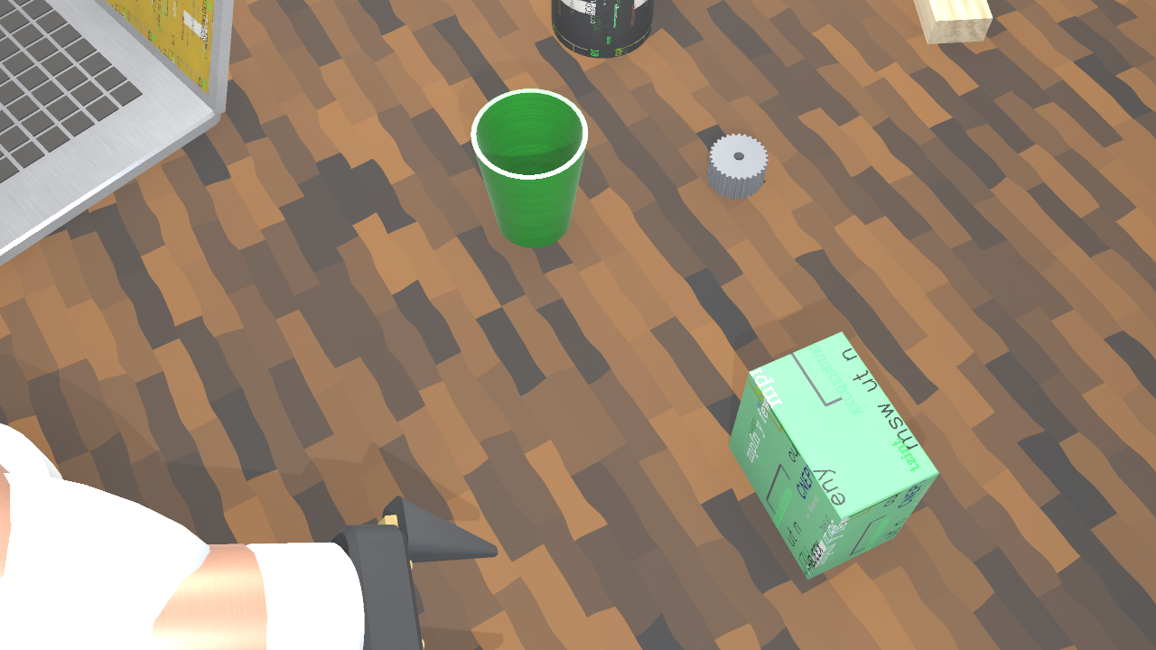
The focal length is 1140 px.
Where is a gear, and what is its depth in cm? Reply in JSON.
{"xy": [737, 166], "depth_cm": 73.6}
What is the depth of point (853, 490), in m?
0.547
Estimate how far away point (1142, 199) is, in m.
0.751
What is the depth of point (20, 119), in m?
0.766
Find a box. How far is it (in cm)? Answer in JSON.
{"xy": [828, 454], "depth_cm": 55.6}
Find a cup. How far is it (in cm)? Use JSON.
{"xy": [531, 148], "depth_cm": 72.1}
